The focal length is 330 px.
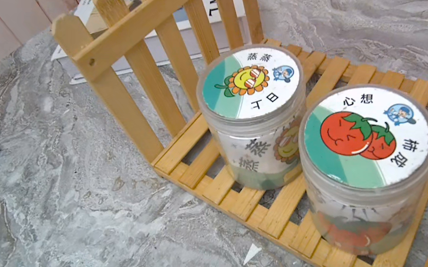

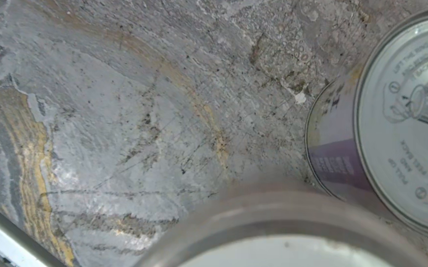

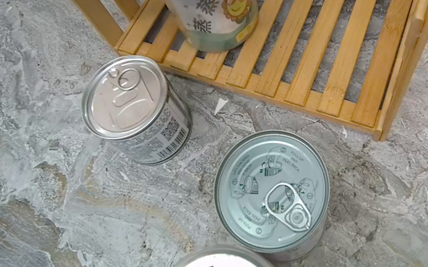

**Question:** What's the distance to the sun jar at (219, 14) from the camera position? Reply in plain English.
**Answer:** Maybe 29.7 cm.

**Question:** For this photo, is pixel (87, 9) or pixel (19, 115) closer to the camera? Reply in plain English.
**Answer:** Pretty sure it's pixel (87, 9).

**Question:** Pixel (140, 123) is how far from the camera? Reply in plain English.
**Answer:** 28.8 cm, roughly.

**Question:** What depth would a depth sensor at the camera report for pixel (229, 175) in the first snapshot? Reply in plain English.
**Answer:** Pixel (229, 175) in the first snapshot sits about 31.2 cm away.

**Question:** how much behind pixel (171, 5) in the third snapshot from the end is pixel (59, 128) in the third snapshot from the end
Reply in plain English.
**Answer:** Pixel (59, 128) in the third snapshot from the end is farther by 18.0 cm.

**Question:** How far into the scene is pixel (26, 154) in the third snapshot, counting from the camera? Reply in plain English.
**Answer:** Roughly 38.9 cm.

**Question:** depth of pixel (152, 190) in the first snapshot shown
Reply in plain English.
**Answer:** I'd estimate 36.3 cm.

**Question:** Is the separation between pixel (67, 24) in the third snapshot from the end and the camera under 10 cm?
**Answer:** nope

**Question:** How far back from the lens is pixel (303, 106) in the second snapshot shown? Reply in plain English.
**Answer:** That's 18.4 cm.

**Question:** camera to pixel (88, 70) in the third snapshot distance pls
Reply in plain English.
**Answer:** It's 41.1 cm away.

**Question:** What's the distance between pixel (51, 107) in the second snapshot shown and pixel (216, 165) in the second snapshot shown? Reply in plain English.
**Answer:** About 9.3 cm.

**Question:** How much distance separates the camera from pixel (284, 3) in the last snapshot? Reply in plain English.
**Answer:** That's 36.3 cm.

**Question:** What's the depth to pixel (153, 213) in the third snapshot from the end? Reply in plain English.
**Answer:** Looks like 34.5 cm.

